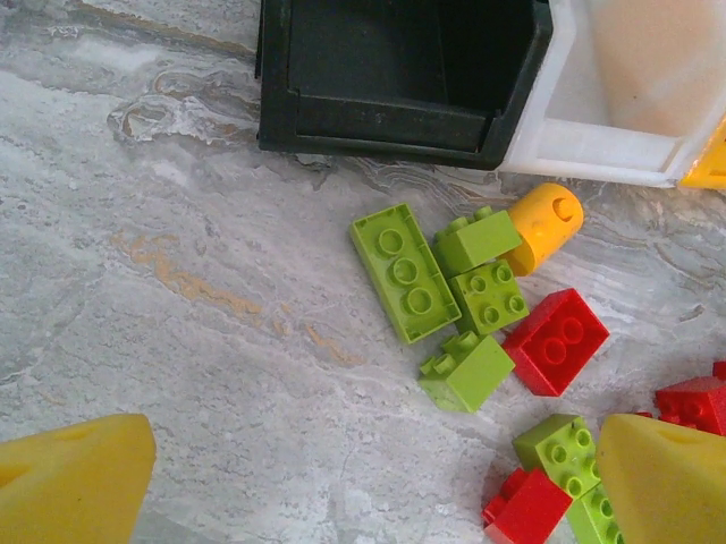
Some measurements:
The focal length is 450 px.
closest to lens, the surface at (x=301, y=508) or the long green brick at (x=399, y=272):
surface at (x=301, y=508)
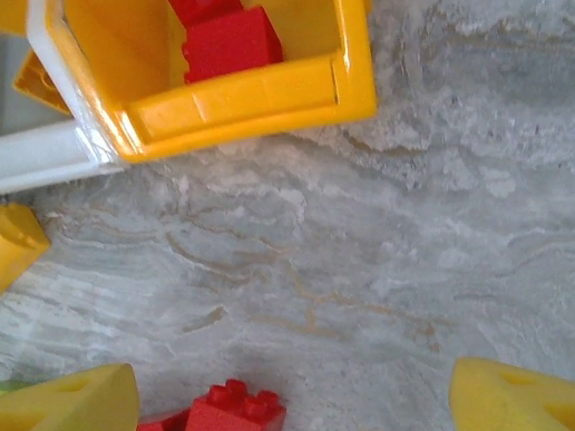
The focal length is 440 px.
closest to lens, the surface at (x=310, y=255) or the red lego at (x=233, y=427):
red lego at (x=233, y=427)
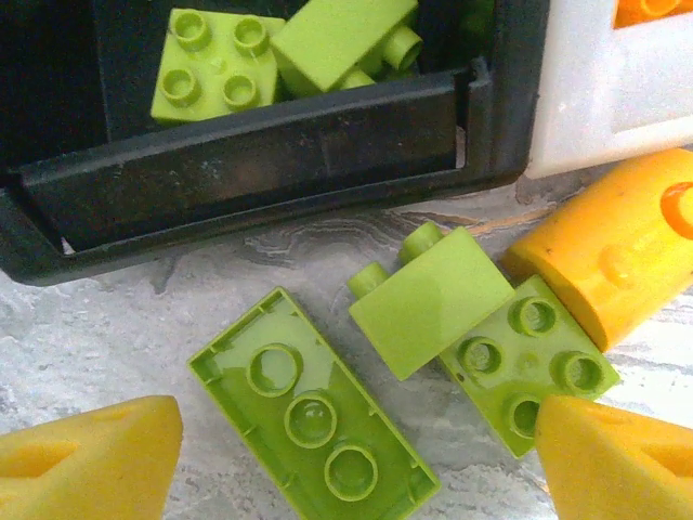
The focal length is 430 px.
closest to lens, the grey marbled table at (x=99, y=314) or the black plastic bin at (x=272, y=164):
black plastic bin
